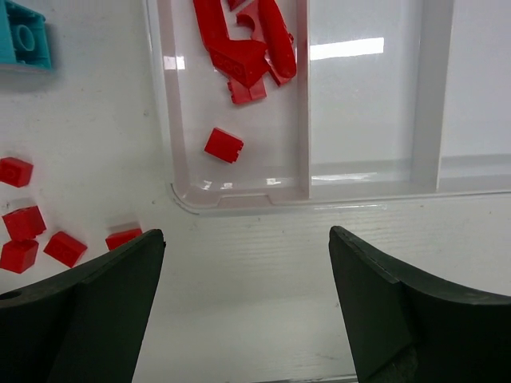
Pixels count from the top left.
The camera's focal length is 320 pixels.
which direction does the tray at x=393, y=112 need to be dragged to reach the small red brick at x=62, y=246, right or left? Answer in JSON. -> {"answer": "left"}
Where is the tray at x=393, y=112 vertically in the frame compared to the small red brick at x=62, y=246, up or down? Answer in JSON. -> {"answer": "up"}
